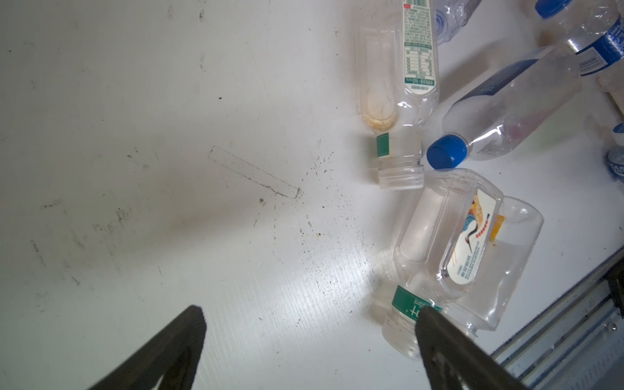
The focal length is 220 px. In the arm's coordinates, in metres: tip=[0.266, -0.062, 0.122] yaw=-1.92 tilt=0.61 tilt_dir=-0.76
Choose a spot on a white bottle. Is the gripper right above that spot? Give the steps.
White bottle: pixel (495, 117)
Where the gripper would land: (279, 263)
Gap right in the picture ≈ 0.186 m
Gap up in the picture ≈ 0.124 m
Picture right, in the arm's axes = (cos(yaw), sin(yaw)) = (cos(-1.92), sin(-1.92)) = (-0.342, -0.940)
Picture up, in the arm's axes = (-sin(yaw), cos(yaw)) = (0.940, -0.342)
Move = gap right × picture right + gap up × picture up = 0.186 × (-0.342, -0.940) + 0.124 × (0.940, -0.342) = (0.053, -0.217) m
New position = tip + move = (0.266, -0.062) + (0.053, -0.217) = (0.319, -0.279) m
Distance to move = √(0.053² + (-0.217)²) = 0.223 m
Lined up (within 0.02 m)? 0.223 ≥ 0.02, so no
